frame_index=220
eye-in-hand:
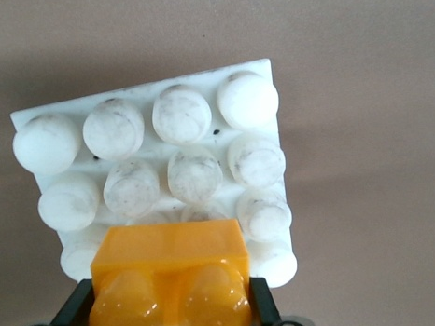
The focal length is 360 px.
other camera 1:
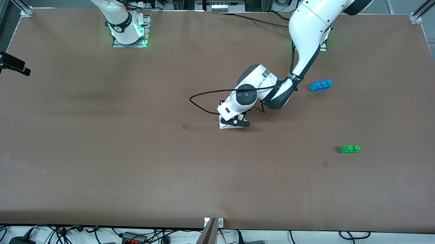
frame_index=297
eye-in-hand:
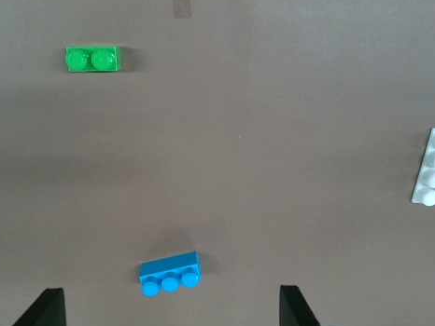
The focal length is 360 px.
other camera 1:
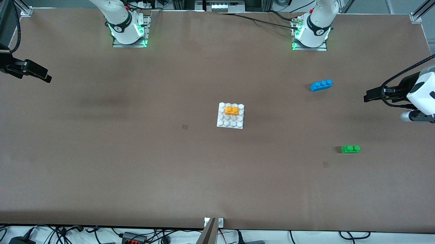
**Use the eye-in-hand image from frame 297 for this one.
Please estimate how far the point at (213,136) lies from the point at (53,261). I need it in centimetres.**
32.9 cm

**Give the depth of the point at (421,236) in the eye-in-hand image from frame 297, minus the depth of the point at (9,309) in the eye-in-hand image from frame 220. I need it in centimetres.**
42.9 cm

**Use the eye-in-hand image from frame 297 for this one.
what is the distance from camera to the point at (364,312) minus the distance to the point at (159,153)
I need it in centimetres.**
13.2 cm

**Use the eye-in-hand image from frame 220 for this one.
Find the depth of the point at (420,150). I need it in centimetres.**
21.5 cm

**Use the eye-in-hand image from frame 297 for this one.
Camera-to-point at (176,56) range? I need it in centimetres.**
50.0 cm

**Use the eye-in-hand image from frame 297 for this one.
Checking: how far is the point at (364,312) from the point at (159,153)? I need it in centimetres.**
47.3 cm

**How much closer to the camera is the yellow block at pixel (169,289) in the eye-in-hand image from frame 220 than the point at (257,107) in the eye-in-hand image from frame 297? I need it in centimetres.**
39.9 cm

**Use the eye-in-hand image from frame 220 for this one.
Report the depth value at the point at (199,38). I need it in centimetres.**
17.0 cm

